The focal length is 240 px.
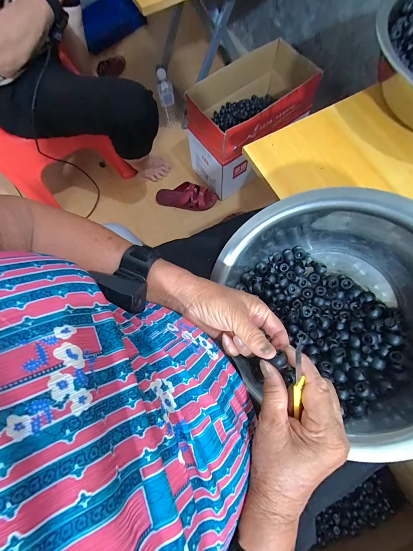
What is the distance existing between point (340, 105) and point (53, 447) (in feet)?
2.00

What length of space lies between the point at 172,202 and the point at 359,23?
0.77 metres

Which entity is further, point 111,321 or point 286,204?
point 286,204

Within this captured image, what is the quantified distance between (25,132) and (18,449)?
82.3cm

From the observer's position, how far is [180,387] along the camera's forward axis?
0.662ft

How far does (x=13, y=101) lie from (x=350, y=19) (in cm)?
95.4

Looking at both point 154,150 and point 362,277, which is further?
point 154,150

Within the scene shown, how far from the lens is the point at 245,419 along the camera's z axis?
0.25 metres

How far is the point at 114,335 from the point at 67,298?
4.0 cm

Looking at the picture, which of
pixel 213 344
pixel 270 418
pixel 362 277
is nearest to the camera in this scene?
pixel 270 418

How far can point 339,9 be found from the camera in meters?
0.73

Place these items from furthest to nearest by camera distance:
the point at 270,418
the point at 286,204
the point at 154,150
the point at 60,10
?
the point at 154,150 → the point at 60,10 → the point at 286,204 → the point at 270,418

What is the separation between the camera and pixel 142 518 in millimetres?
133

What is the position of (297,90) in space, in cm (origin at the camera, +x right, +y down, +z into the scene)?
(26.9, -54.5, 71.4)

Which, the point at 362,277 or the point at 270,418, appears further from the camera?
the point at 362,277

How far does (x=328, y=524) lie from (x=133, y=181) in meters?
1.24

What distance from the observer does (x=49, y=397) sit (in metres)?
0.13

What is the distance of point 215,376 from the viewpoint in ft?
0.78

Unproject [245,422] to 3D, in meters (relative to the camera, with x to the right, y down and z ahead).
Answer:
(0.040, 0.150, 0.247)

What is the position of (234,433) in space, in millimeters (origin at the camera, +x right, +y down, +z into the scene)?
(25, 142, 218)

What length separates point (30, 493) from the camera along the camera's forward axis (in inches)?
4.15

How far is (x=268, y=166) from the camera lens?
0.41 meters

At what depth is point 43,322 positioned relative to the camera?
142 millimetres
